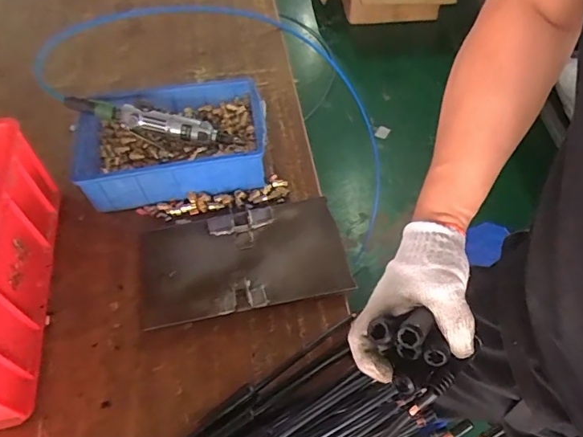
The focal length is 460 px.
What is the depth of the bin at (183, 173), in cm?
76.5
